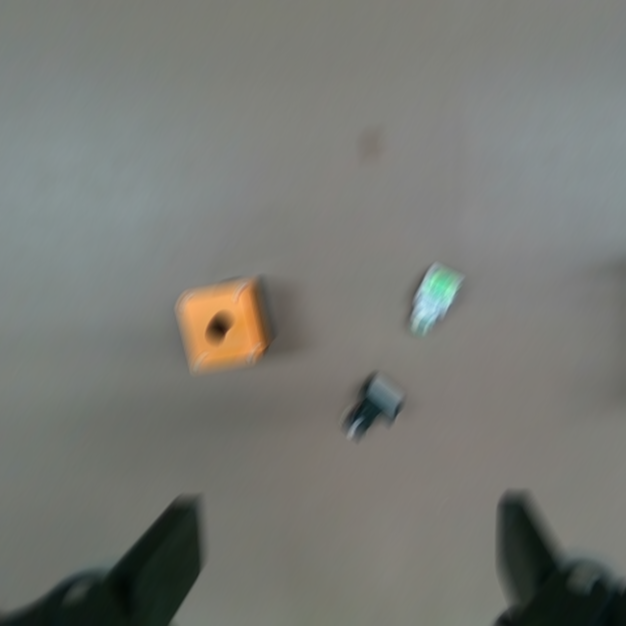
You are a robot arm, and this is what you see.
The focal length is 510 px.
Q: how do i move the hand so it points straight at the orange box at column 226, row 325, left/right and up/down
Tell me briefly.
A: 6.2 inches left and 0.9 inches up.
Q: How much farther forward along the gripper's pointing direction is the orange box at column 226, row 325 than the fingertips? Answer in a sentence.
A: I'd say 14.5 inches.
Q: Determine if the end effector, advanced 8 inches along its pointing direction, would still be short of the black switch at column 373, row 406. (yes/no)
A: Yes.
